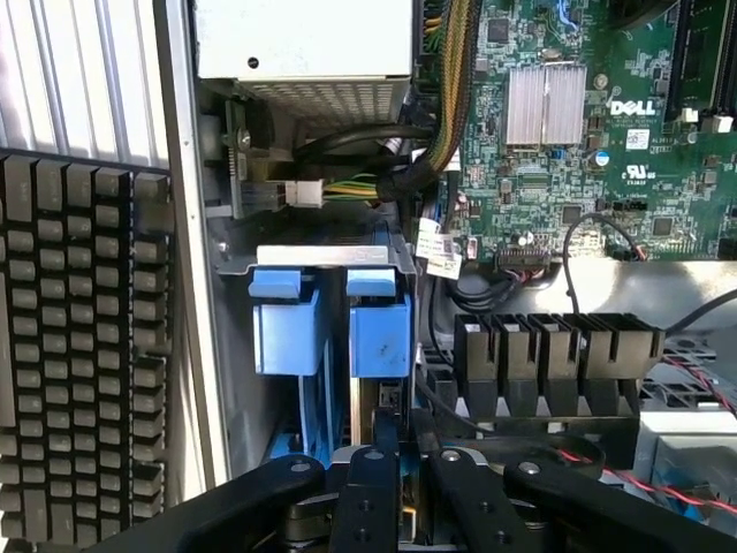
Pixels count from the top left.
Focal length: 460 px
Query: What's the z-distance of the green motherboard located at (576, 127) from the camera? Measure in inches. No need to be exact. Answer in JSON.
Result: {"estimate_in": 10}
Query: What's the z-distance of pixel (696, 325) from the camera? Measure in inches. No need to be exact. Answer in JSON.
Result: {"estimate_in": 12}
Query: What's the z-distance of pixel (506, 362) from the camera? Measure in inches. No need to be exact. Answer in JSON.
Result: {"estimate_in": 9}
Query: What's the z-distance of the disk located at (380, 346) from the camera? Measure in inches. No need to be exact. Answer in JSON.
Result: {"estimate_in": 6}
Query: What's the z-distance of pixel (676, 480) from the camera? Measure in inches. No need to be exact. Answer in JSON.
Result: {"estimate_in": 8}
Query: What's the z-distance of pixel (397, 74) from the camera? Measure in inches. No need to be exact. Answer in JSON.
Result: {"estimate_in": 5}
